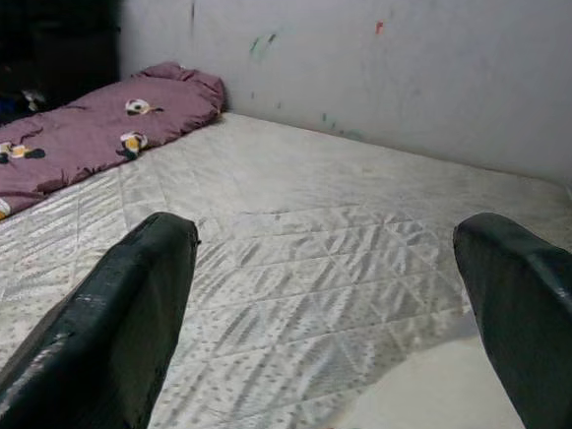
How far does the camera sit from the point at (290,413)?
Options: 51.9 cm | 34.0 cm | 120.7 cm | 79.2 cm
51.9 cm

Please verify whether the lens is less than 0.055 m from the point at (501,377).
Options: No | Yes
No

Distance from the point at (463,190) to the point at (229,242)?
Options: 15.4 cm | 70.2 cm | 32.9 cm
70.2 cm

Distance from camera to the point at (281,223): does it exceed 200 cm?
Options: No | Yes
No

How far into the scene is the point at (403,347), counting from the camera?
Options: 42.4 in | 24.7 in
24.7 in

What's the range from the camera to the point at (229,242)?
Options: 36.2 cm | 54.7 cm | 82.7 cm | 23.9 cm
82.7 cm

